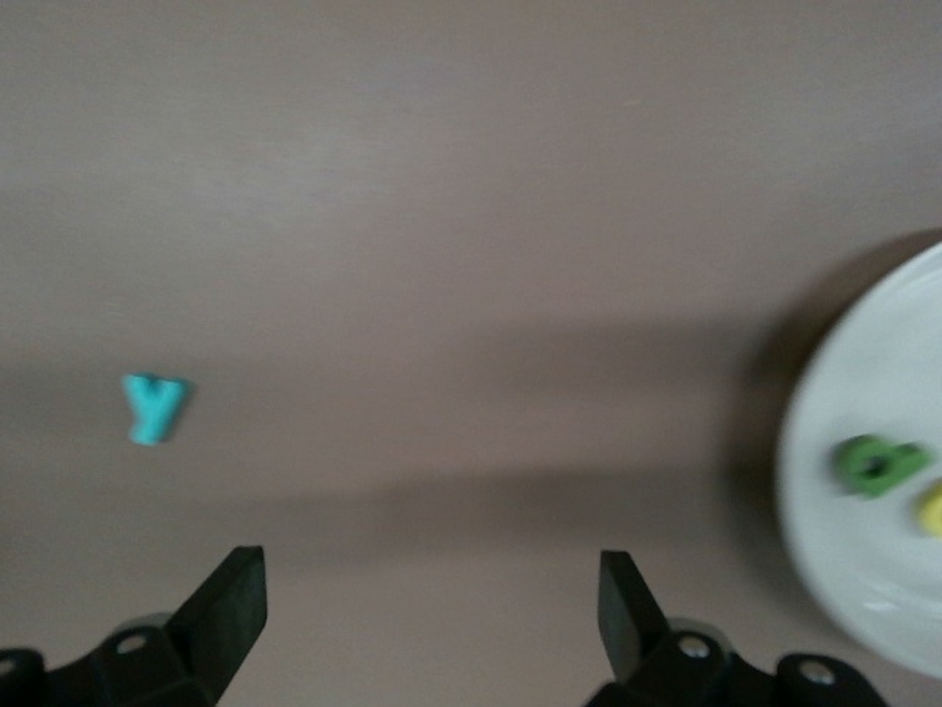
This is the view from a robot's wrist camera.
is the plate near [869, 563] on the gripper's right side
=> yes
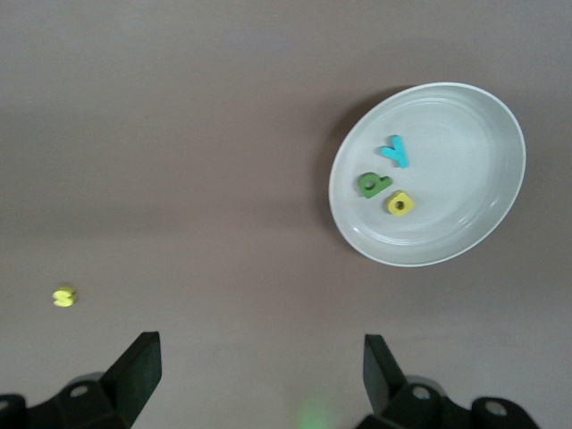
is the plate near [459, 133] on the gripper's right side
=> yes
